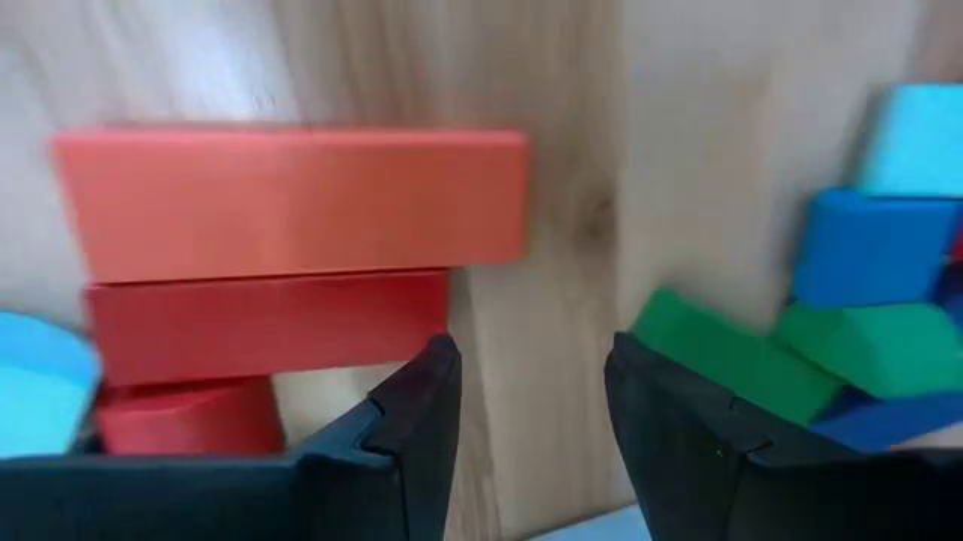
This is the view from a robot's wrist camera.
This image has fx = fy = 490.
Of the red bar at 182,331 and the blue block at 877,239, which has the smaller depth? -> red bar
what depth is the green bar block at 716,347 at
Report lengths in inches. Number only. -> 5.7
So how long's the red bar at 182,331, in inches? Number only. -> 2.8
